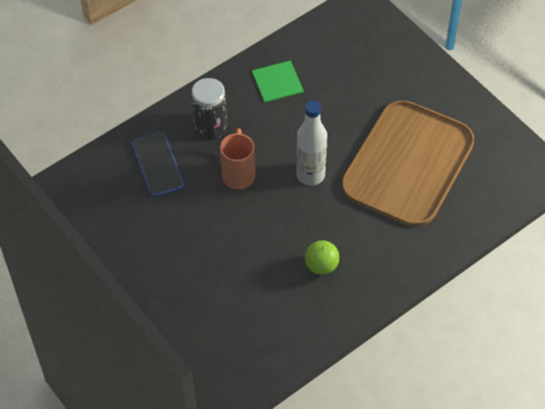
The estimate for the length of the mug is 0.12 m.
For the bottle, the width is 0.06 m.
The estimated width of the mug is 0.07 m.
